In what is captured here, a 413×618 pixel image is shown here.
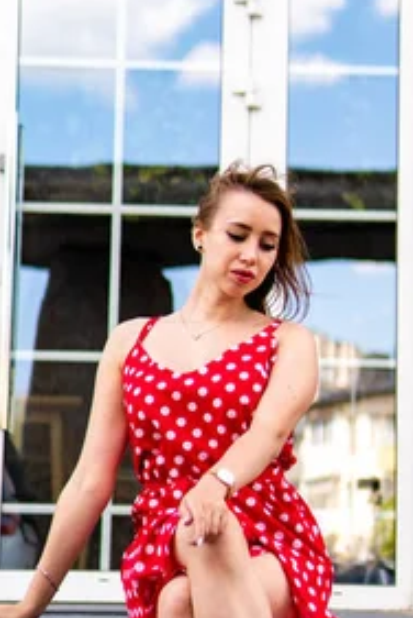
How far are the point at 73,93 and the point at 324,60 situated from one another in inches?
29.4

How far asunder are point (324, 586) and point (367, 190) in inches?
75.1

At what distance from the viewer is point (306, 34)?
14.3 ft

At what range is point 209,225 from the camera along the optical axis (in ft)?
8.77

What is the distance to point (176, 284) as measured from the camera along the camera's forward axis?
14.0 ft

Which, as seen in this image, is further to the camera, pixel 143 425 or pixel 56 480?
pixel 56 480

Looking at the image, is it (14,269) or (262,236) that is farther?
(14,269)

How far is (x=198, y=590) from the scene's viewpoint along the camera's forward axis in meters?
2.28

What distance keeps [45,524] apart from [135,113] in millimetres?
1228

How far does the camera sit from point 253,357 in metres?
2.62

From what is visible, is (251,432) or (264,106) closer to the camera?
(251,432)

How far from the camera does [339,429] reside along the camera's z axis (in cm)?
422

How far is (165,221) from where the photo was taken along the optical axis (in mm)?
4305

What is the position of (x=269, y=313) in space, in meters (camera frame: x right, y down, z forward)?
(0.12, 0.01, 2.82)

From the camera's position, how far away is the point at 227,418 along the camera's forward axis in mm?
2584

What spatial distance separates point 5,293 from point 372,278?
3.47 feet

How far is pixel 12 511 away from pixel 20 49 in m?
1.35

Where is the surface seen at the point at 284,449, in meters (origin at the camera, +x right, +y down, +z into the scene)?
(0.14, 0.26, 2.71)

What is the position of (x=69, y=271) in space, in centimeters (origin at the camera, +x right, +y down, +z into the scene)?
(-40, -11, 427)

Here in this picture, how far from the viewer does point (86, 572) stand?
13.5 ft

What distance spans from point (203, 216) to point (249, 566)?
0.69m
